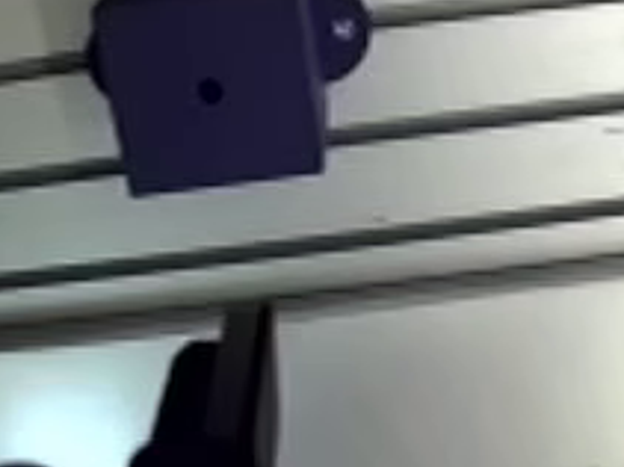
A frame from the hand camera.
- sensor-to-spot at pixel x=530, y=181 distance: 50 cm
- camera-nearest of the spot at pixel x=175, y=385 and the spot at pixel x=560, y=1: the spot at pixel x=175, y=385
- the spot at pixel x=282, y=232 depth (from camera): 51 cm
- camera range to the spot at pixel x=178, y=226: 51 cm
- the spot at pixel x=459, y=33 depth (from camera): 47 cm
